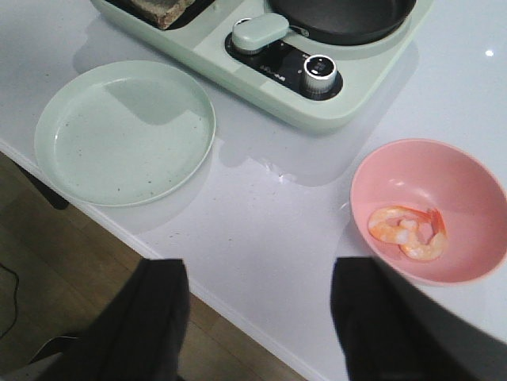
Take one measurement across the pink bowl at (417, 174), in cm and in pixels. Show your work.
Physical span ≈ 12.8 cm
Edges: (428, 140), (428, 282)
Span in the image = 282 - 140 = 142 px
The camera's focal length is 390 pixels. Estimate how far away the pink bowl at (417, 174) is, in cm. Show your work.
Distance from the camera = focal length × physical span / span in the image = 390 × 12.8 / 142 = 35.2 cm
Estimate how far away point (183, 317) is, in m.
0.11
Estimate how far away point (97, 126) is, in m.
0.43
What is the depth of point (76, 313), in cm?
110.0
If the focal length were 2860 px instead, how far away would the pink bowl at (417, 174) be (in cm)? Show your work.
Distance from the camera = focal length × physical span / span in the image = 2860 × 12.8 / 142 = 257.8 cm
